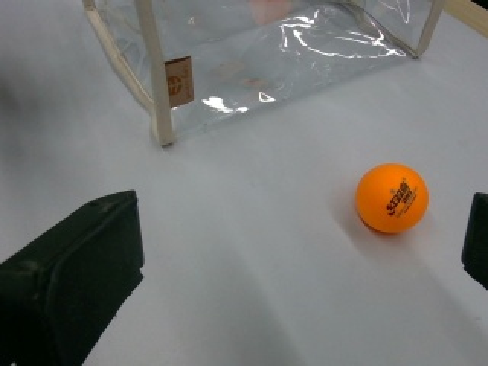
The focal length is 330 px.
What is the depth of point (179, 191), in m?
0.21
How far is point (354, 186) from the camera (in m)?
0.22
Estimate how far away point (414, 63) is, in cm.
30.2
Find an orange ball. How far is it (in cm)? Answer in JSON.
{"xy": [392, 194], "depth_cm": 17.4}
